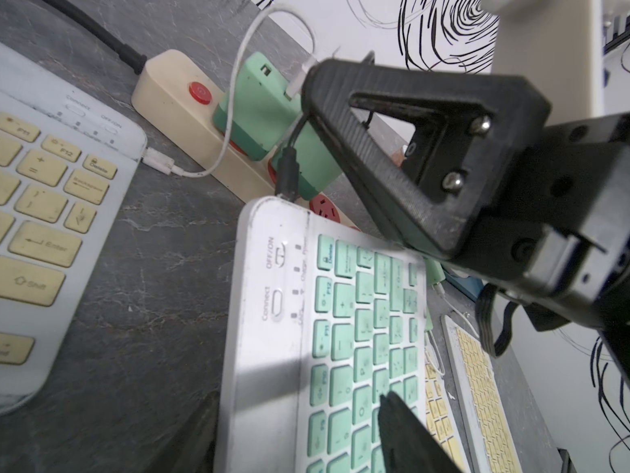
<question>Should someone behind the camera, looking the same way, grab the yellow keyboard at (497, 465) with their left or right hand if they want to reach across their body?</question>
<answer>Left.</answer>
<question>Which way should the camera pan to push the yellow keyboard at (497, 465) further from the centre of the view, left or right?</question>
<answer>Left.</answer>
